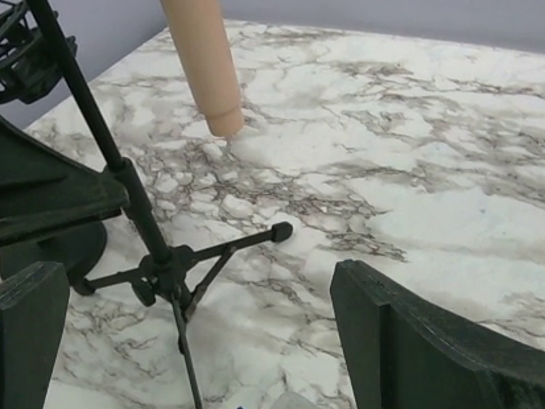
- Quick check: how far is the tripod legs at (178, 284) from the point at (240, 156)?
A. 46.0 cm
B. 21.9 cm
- B.
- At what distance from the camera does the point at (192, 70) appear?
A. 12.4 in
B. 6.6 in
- A.
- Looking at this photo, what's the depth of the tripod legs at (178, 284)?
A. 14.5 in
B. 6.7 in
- A.
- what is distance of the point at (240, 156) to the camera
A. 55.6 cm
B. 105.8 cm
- A.
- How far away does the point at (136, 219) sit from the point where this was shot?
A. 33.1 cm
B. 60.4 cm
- A.
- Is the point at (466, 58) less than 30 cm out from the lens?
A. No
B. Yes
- A.
